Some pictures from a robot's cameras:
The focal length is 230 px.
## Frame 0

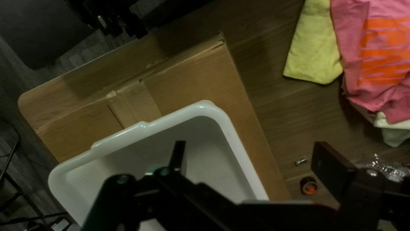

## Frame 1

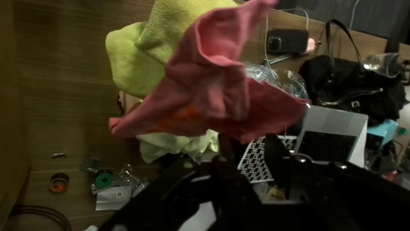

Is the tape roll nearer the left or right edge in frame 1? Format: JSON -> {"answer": "left"}
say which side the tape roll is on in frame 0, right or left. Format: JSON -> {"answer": "right"}
